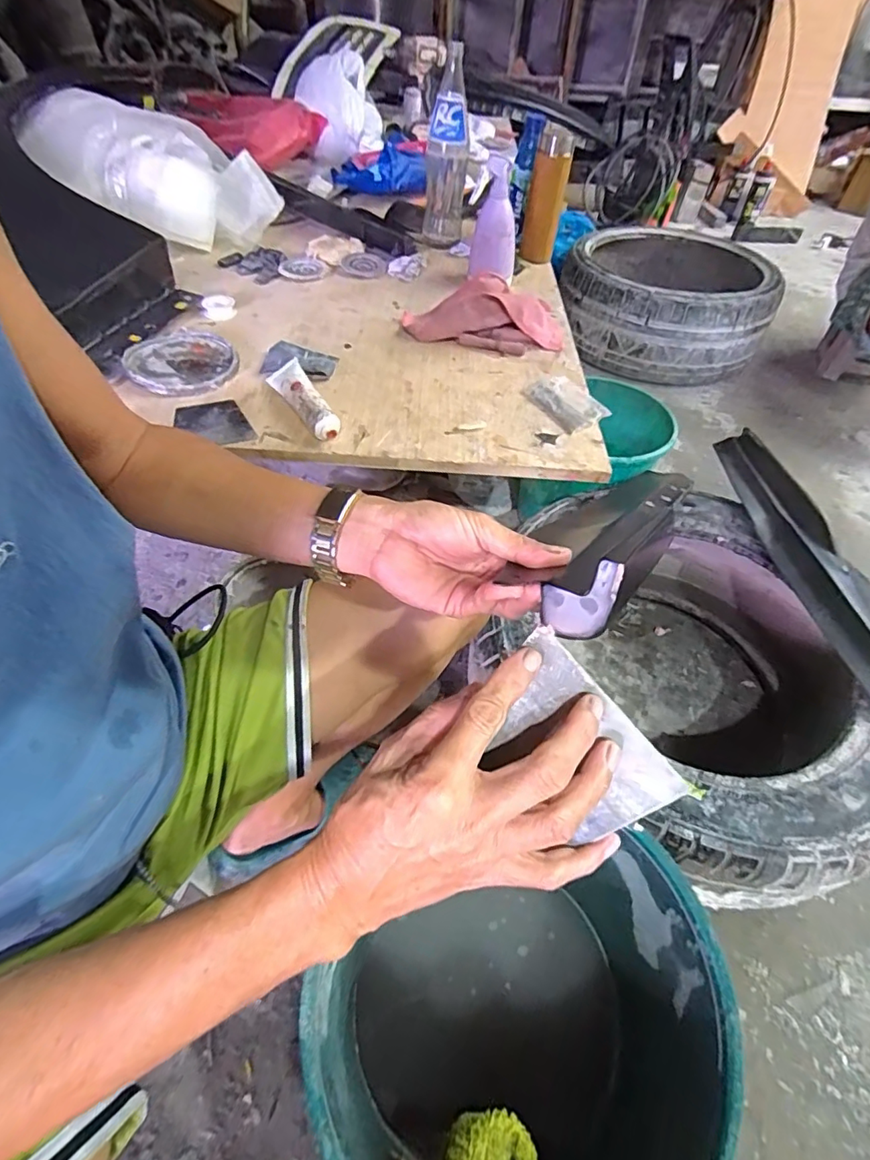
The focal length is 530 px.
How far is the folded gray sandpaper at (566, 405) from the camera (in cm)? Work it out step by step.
Edges: (538, 378), (592, 424)
Actual span ≈ 10.3 cm
Span in the image = √((592 - 538)² + (424 - 378)²) = 71 px
Distance = focal length · actual span / span in the image = 530 · 10.3 / 71 = 76.9 cm
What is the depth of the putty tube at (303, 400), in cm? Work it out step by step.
Edges: (279, 368), (333, 439)
Actual span ≈ 11.9 cm
Span in the image = √((333 - 279)² + (439 - 368)²) = 89 px
Distance = focal length · actual span / span in the image = 530 · 11.9 / 89 = 70.9 cm
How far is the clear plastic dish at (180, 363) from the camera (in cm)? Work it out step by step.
Edges: (125, 375), (234, 349)
Actual span ≈ 16.3 cm
Span in the image = √((234 - 125)² + (375 - 349)²) = 112 px
Distance = focal length · actual span / span in the image = 530 · 16.3 / 112 = 77.1 cm
